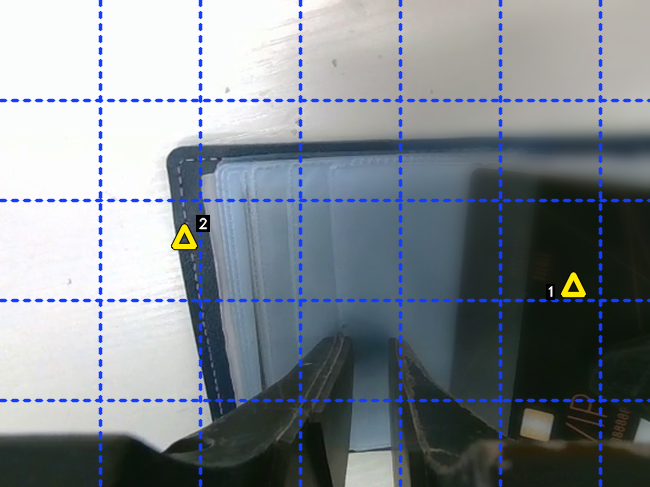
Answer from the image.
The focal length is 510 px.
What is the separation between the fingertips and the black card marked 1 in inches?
2.4 in.
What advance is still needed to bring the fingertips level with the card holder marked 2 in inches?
0.8 in.
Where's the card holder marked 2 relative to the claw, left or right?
Left.
